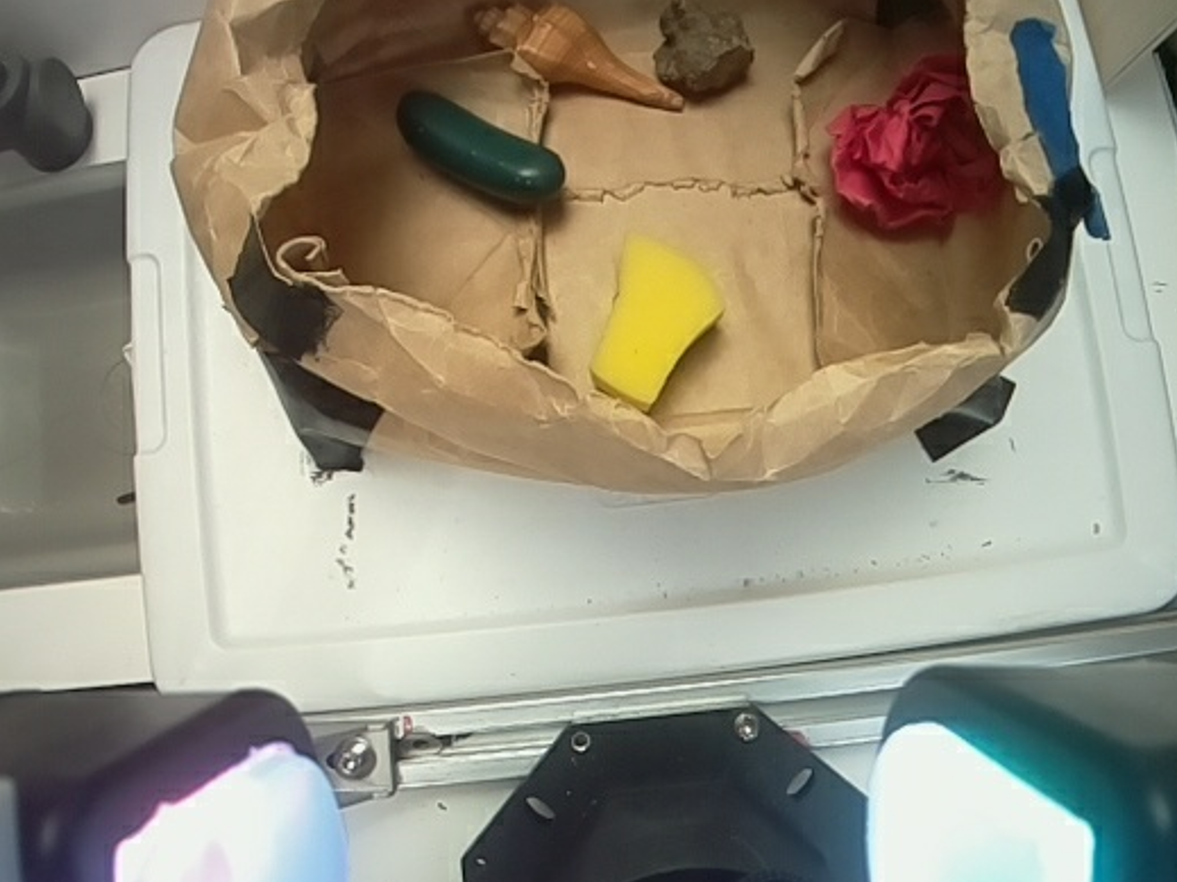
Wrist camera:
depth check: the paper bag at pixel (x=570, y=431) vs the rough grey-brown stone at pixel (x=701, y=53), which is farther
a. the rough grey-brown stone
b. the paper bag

a

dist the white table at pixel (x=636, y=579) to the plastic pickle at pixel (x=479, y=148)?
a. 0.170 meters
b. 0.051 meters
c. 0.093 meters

a

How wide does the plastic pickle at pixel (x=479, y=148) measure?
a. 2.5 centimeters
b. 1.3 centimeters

a

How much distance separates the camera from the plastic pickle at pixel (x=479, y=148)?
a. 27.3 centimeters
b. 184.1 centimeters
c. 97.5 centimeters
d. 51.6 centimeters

a

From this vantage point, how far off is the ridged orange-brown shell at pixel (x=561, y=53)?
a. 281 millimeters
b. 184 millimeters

a

